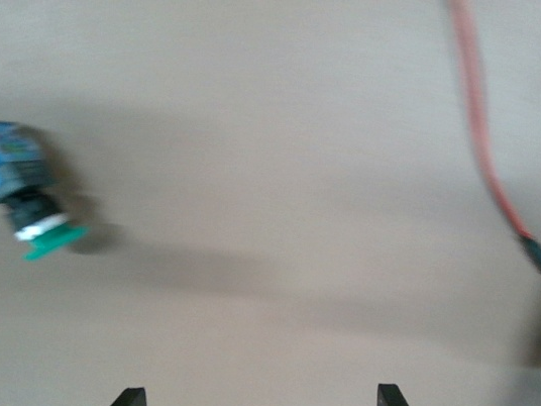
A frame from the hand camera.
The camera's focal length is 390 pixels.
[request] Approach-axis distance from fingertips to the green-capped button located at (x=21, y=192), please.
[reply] 0.074 metres
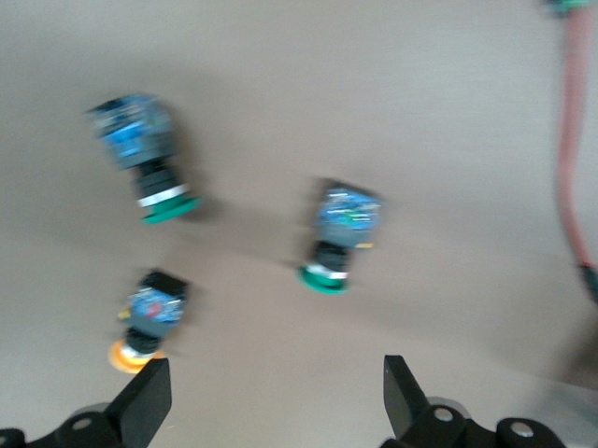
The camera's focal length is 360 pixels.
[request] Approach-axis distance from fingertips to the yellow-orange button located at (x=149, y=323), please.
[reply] 0.112 metres
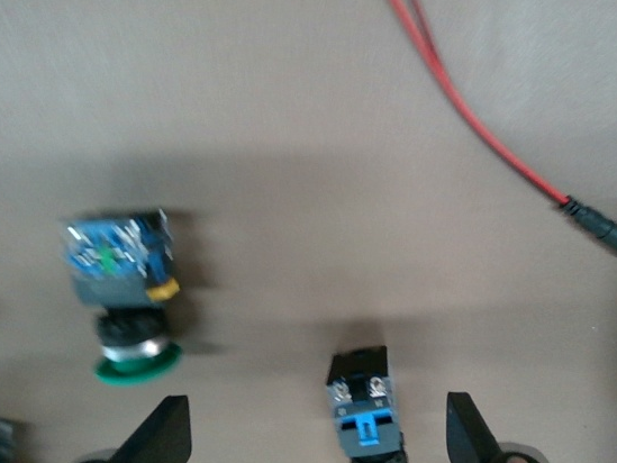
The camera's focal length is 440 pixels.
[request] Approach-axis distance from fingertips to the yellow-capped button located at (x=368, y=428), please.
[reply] 0.037 metres
